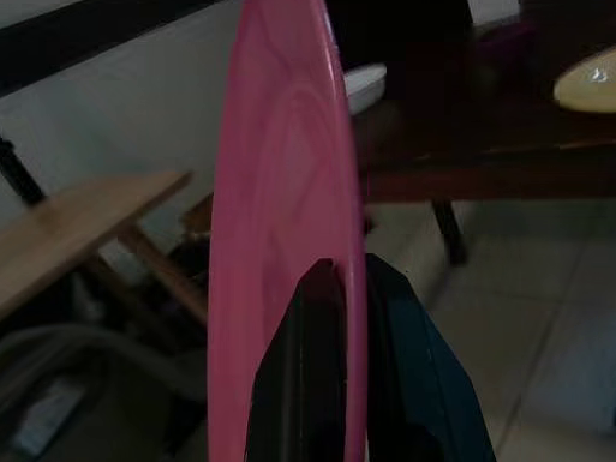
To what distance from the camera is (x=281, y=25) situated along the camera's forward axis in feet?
0.471

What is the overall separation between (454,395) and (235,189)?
0.144 meters

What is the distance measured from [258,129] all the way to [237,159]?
0.076 feet

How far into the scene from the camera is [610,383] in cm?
92.2

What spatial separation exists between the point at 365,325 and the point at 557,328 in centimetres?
114.1

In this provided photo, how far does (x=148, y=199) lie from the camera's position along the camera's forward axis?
0.805m

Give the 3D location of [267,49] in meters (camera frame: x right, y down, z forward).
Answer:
(-0.014, -0.061, 0.158)

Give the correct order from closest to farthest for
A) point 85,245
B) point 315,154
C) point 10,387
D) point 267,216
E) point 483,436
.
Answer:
point 483,436 < point 315,154 < point 267,216 < point 85,245 < point 10,387

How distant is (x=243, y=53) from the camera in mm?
175

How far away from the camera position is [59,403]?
0.895 metres

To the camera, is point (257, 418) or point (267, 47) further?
point (267, 47)

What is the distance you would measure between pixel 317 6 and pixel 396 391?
0.067m

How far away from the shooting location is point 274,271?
170 millimetres

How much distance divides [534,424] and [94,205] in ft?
3.007

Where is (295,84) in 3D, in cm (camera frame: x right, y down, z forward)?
(-0.4, -4.4, 14.4)

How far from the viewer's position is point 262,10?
15.2 centimetres

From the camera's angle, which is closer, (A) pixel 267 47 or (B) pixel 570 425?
(A) pixel 267 47

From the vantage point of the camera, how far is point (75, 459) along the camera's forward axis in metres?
0.877

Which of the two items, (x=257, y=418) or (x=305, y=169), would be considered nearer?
(x=257, y=418)

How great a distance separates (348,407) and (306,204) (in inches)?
3.35

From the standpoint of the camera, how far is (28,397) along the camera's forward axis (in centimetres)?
93.2

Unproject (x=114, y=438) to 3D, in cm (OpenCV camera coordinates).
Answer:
(-37.8, 40.4, 94.4)

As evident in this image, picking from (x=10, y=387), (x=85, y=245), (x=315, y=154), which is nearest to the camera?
(x=315, y=154)
